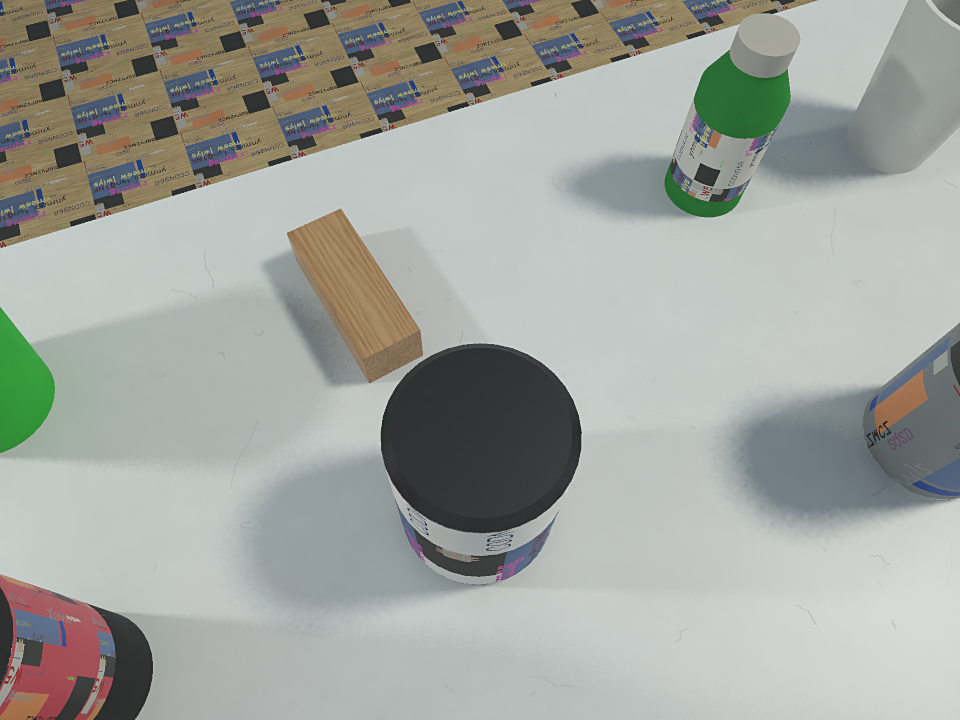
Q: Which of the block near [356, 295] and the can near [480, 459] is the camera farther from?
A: the block
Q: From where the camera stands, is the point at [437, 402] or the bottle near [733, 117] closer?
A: the point at [437, 402]
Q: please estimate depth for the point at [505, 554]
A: 0.29 m
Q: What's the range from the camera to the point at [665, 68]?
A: 0.51 m
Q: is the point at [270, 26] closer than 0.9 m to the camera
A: no
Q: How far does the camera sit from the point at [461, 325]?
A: 0.41 m
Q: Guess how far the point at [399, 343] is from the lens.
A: 0.38 m
